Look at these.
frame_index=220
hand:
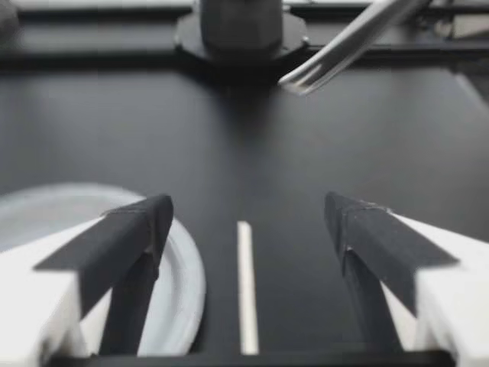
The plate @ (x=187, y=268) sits 16 inches from the camera.
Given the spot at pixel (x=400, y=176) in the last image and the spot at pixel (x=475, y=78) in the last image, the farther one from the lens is the spot at pixel (x=475, y=78) in the last image.
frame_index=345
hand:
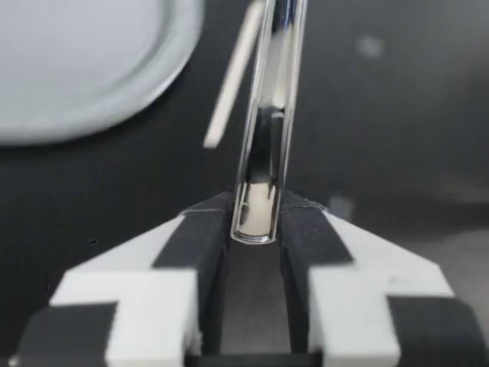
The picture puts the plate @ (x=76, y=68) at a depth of 12 inches.
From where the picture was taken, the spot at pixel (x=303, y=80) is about 15 inches away.
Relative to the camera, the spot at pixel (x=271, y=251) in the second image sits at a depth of 13 inches.
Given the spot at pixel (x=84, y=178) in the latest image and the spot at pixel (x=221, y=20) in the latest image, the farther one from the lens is the spot at pixel (x=221, y=20) in the latest image.
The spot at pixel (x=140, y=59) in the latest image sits 13 inches from the camera.
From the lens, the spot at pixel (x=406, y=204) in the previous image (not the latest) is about 19 inches away.
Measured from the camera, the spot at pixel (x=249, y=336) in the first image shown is 15 inches away.
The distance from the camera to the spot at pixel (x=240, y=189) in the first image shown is 20 inches.
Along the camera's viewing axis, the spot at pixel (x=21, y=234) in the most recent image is 11 inches out.
